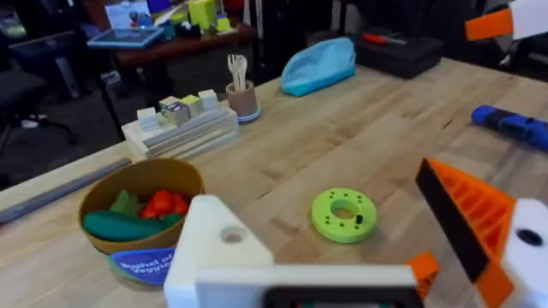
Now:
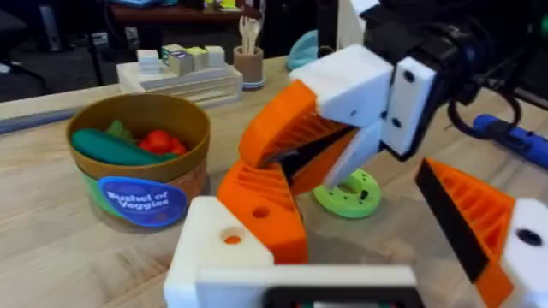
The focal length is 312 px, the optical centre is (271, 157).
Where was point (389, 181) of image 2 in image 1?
[384, 199]
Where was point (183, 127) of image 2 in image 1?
[182, 184]
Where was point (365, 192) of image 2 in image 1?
[360, 217]
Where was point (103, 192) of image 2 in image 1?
[116, 263]
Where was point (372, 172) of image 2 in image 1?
[366, 192]
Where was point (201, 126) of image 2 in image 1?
[195, 181]
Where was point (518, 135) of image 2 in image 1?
[517, 124]
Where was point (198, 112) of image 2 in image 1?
[190, 169]
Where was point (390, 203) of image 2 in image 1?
[387, 222]
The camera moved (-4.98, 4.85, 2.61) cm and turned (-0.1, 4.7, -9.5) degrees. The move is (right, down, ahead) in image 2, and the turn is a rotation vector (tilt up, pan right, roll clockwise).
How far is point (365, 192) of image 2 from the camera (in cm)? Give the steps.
Same point in image 1: (360, 217)
Lens distortion: small
Without the rotation = (360, 217) rotated by (0.1, -4.7, 9.5) degrees = (322, 227)
Parallax in x = 322 − 365 = -43 px
Pixels from centre = 322 − 271 = 51 px
Depth = (focal length × move right − pixels from centre × move ahead) / parallax = (312 × (-4.98) − 51 × 2.61) / (-43) = (-1553.76 − 133.11) / (-43) = -1686.87 / (-43) = 39.2 cm
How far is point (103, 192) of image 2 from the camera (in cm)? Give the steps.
Same point in image 1: (116, 263)
Lens distortion: small
Without the rotation = (116, 263) rotated by (0.1, -4.7, 9.5) degrees = (66, 237)
Parallax in y = 237 − 192 = 45 px
Pixels from centre = 237 − 157 = 80 px
Depth = (focal length × move down − pixels from centre × move ahead) / parallax = (312 × 4.85 − 80 × 2.61) / 45 = (1513.2 − 208.8) / 45 = 1304.4 / 45 = 29.0 cm
